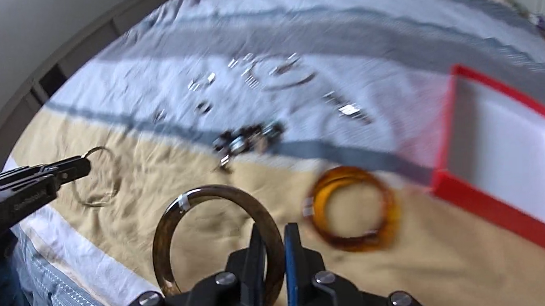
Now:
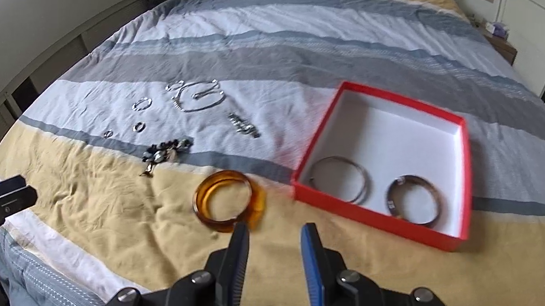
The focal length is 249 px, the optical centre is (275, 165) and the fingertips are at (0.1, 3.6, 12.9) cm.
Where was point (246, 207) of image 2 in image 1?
[379, 216]
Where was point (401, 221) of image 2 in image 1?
[538, 227]
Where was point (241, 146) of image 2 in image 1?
[354, 135]
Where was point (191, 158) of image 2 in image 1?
[286, 148]
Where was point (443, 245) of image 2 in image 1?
out of view
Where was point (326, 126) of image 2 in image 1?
[451, 114]
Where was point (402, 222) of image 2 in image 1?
[539, 228]
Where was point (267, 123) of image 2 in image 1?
[377, 107]
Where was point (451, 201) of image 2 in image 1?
out of view
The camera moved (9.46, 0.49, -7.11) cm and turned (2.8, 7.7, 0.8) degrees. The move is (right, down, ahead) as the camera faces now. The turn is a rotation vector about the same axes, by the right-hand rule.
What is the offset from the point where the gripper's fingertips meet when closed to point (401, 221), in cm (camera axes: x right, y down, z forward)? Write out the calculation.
Same point in image 1: (538, 227)
Lens distortion: too large to triangulate
Depth by eye ≈ 22.2 cm
Right of the camera ≈ 12.6 cm
Down from the camera ≈ 5.6 cm
From the fingertips = (right, down, depth) - fingertips = (12.6, 5.6, 22.2) - (0.1, 3.6, 12.9) = (12.5, 2.0, 9.3) cm
Would the fingertips close on that exact spot? no
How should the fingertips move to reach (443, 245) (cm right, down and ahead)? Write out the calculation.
Same point in image 1: out of view, so can't triangulate
Depth by eye ≈ 21.5 cm
Right of the camera ≈ 18.4 cm
Down from the camera ≈ 8.7 cm
From the fingertips = (right, down, depth) - fingertips = (18.4, 8.7, 21.5) - (0.1, 3.6, 12.9) = (18.3, 5.1, 8.6) cm
Would the fingertips close on that exact spot? no
